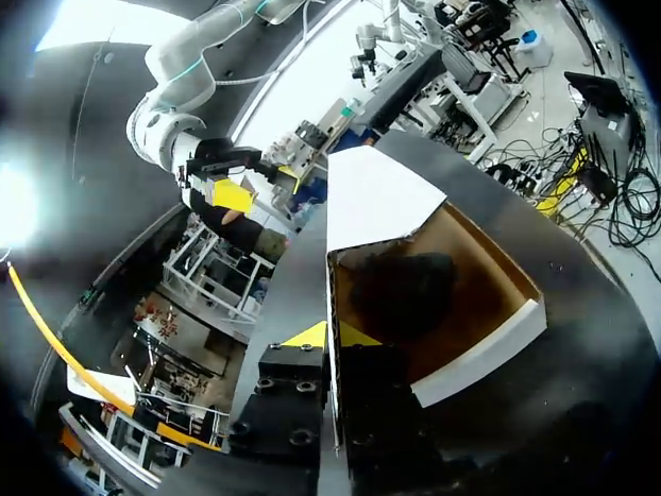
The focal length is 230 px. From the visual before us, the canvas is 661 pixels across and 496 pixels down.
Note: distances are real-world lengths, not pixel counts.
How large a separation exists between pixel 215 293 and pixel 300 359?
11.042ft

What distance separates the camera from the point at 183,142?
0.757ft

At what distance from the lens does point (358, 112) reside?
164.8 centimetres

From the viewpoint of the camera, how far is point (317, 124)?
168.10 inches

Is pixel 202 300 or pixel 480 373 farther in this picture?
pixel 202 300

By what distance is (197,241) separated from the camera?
334.2cm

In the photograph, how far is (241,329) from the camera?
3.148m

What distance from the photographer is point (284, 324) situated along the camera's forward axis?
0.436 m

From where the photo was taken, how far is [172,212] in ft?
12.583

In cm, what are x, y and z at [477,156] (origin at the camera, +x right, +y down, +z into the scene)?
(104.3, -64.2, 124.6)

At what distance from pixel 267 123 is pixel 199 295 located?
3807 mm

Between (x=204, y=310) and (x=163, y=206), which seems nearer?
(x=204, y=310)

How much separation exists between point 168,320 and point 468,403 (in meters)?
3.654

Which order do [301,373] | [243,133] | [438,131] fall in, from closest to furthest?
[301,373]
[438,131]
[243,133]

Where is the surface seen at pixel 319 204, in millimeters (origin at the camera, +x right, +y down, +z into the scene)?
(-233, -905, 4603)

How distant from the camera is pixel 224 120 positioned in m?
3.852

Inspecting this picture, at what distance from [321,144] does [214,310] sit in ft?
11.906

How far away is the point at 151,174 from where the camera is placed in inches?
114.36

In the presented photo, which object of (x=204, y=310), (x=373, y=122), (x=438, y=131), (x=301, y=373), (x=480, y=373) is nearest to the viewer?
(x=301, y=373)

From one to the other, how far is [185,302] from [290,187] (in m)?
3.527

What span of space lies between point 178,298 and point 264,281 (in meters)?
1.463

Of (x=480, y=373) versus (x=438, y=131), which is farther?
(x=438, y=131)

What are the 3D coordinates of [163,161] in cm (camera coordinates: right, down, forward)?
(-25.4, -12.8, 25.2)
